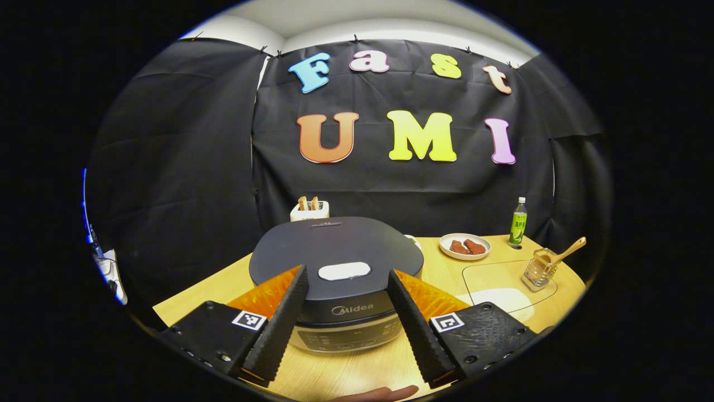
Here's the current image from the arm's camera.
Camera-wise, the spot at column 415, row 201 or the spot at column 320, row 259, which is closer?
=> the spot at column 320, row 259
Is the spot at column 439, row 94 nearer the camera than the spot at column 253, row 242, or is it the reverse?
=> the spot at column 439, row 94
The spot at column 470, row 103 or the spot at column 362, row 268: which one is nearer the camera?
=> the spot at column 362, row 268
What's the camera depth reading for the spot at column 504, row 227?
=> approx. 74.1 cm
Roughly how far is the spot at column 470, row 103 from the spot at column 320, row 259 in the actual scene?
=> approx. 107.4 cm
